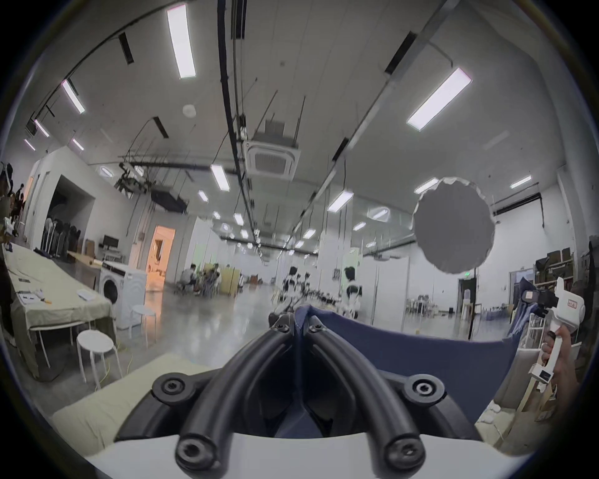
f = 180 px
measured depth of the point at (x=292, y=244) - 9203 mm
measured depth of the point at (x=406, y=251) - 10962 mm
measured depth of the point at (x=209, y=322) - 3405 mm
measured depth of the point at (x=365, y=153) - 5118 mm
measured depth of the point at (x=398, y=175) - 5784 mm
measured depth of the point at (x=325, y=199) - 7607 mm
